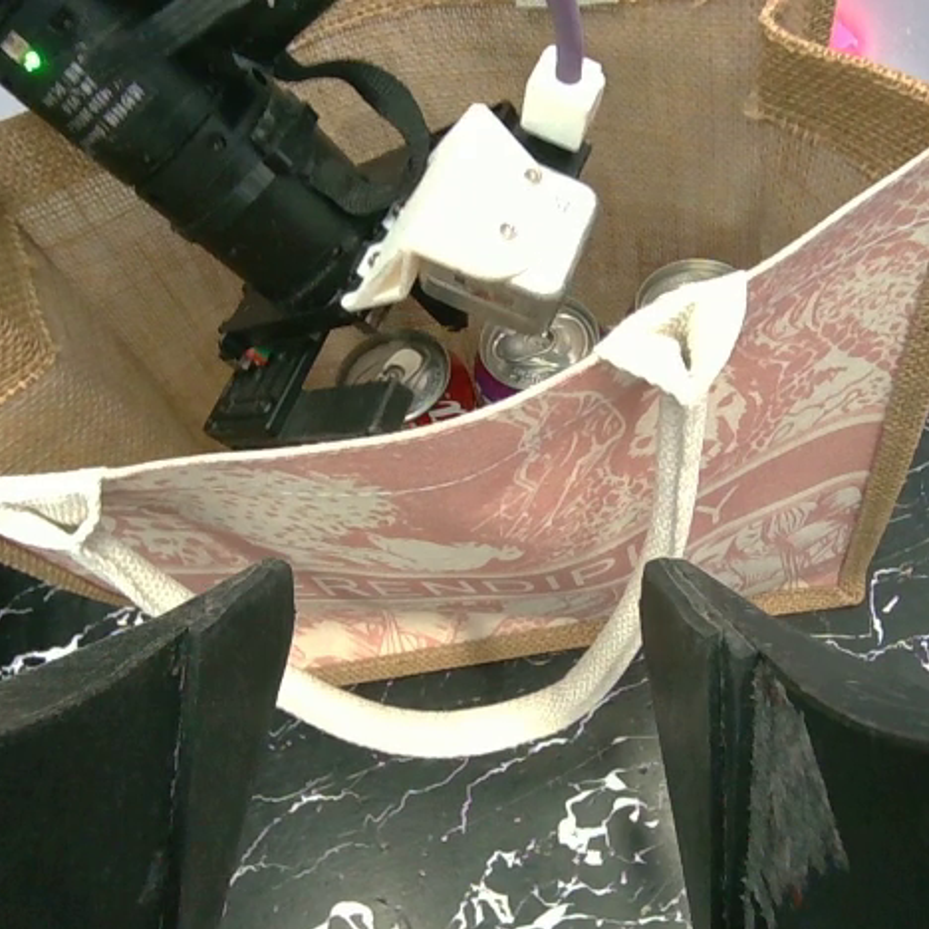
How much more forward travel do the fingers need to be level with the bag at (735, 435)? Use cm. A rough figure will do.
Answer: 8
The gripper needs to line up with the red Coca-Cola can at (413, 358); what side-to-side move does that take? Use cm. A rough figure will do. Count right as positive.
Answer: -3
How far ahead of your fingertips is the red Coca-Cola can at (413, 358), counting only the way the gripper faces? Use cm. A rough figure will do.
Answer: 19
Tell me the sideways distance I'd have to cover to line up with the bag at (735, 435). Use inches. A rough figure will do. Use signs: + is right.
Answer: 3
